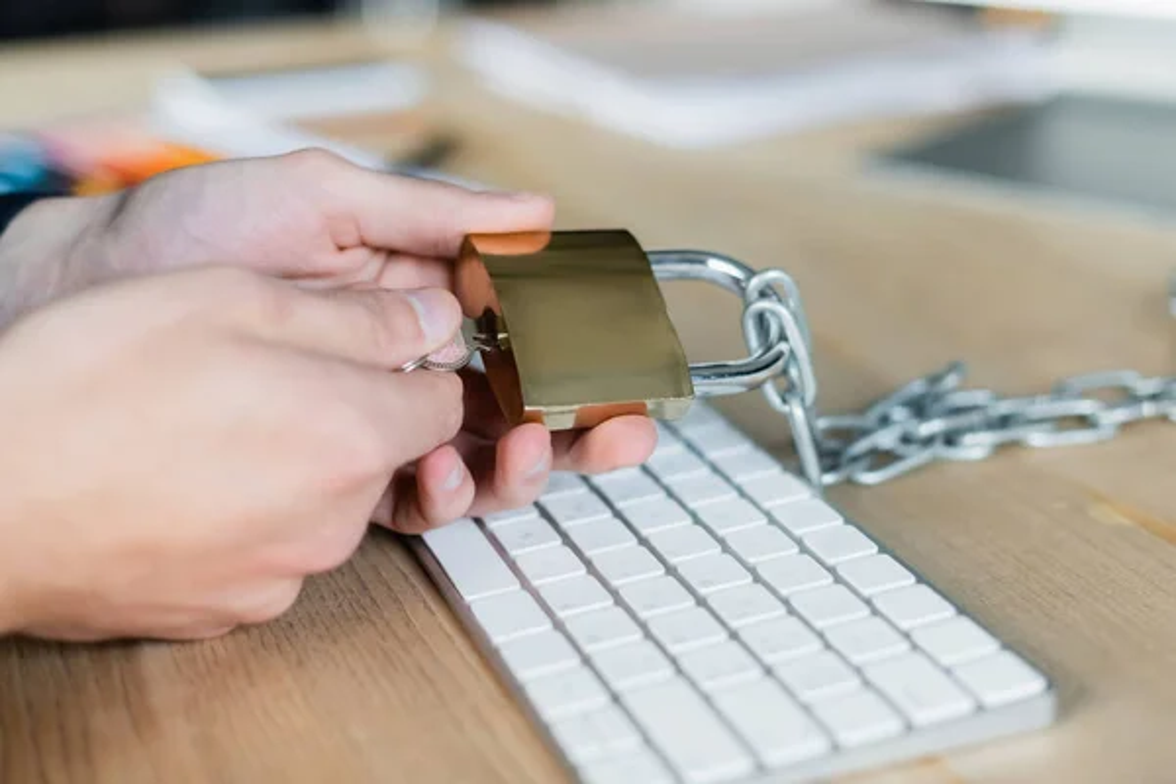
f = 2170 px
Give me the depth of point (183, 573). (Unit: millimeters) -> About 527 millimeters
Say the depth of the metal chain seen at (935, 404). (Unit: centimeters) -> About 66.5 centimeters
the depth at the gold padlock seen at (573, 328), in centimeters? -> About 56.7 centimeters
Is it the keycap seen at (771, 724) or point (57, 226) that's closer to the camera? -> The keycap seen at (771, 724)
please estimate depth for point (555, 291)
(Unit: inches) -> About 22.7 inches
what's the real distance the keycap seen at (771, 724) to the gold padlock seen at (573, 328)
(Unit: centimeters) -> About 12.7 centimeters
